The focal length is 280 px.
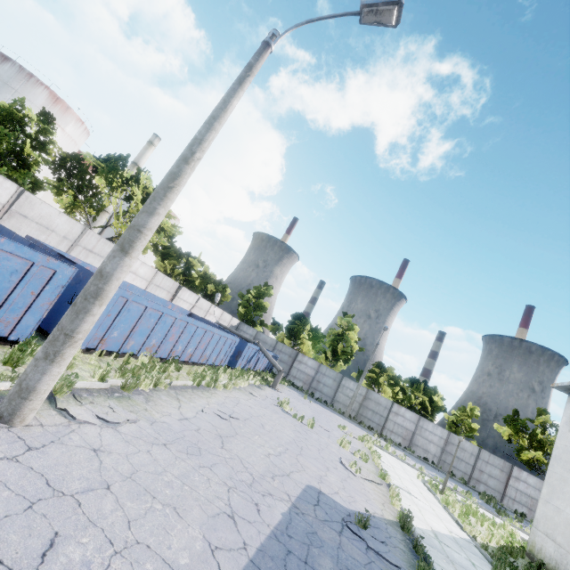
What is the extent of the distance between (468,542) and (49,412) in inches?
563

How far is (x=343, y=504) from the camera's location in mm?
8023

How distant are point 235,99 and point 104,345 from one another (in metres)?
8.26

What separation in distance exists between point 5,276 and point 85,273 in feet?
9.24

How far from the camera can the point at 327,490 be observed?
8.41m

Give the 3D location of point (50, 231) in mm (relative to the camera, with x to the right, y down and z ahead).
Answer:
(-10570, -2427, 12836)

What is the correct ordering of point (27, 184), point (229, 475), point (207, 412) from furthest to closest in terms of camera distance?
point (27, 184) → point (207, 412) → point (229, 475)

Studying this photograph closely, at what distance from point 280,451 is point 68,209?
1983 centimetres

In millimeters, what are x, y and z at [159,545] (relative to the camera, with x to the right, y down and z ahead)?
(-1635, 3405, 3725)

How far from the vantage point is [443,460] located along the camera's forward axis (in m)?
28.4

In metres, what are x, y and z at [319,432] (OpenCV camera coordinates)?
(1.89, 8.14, 15.73)

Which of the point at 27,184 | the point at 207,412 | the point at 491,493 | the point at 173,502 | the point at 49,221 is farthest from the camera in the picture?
the point at 491,493

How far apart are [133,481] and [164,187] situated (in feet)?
16.6

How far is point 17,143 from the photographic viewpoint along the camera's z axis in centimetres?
1555

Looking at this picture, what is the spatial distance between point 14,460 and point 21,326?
413cm

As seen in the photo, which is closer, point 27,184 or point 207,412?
point 207,412

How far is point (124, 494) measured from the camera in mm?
4238

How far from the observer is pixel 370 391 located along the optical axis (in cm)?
3158

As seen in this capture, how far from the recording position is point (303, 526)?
589 cm

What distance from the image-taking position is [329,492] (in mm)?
8289

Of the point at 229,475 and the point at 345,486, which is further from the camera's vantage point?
the point at 345,486

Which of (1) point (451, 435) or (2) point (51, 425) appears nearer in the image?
(2) point (51, 425)

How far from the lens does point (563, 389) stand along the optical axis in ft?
48.9
